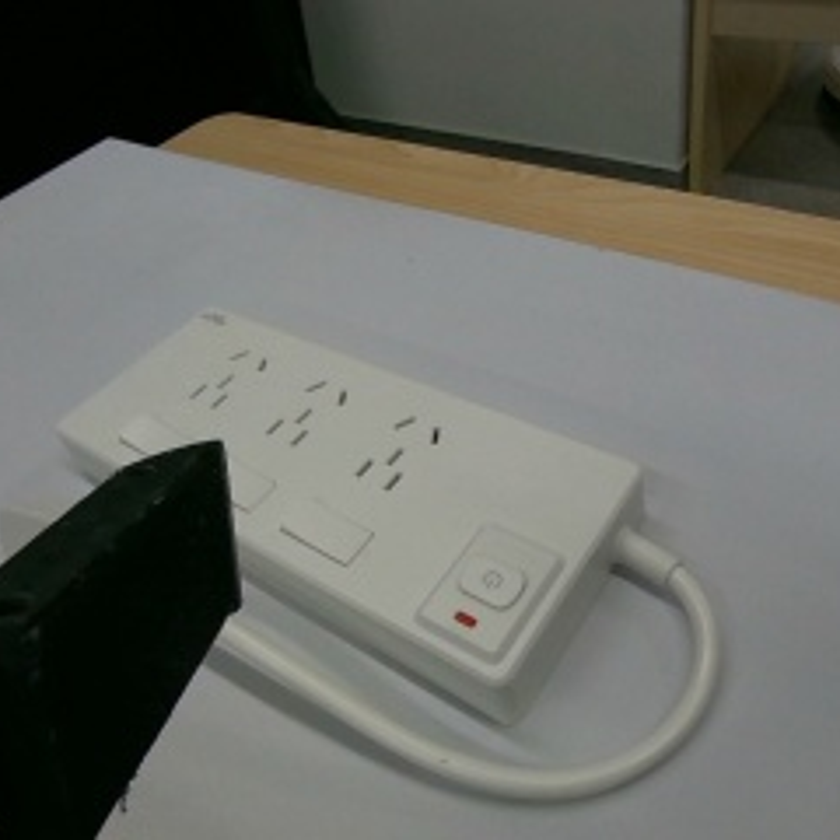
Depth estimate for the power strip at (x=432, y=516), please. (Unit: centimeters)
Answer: 23.9cm
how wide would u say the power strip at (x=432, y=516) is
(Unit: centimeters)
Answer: 8.9cm
